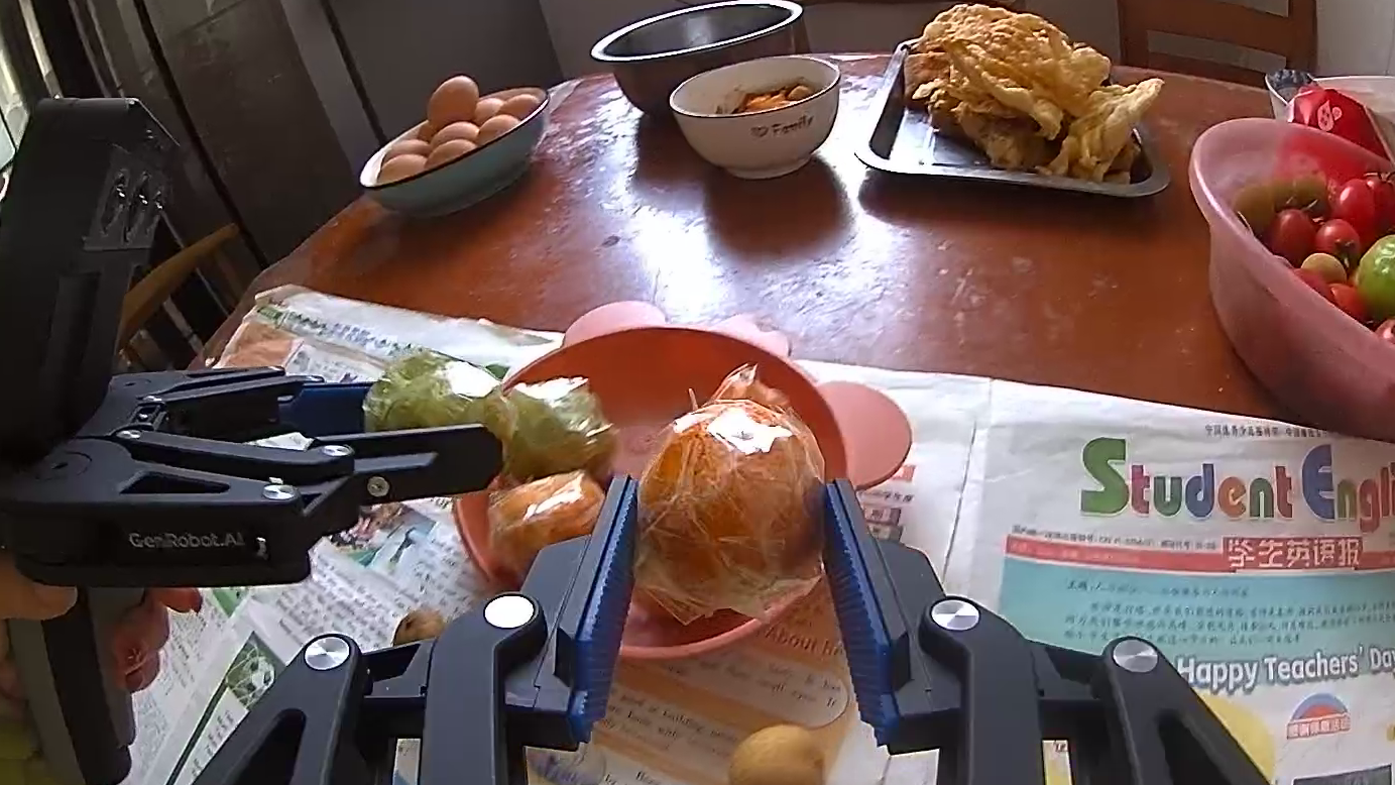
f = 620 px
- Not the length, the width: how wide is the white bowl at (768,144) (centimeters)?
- 9.9 cm
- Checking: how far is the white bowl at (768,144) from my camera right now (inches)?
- 14.4 in
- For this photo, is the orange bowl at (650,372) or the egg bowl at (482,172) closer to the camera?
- the orange bowl
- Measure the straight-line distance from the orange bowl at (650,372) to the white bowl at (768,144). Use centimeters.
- 17.9 cm
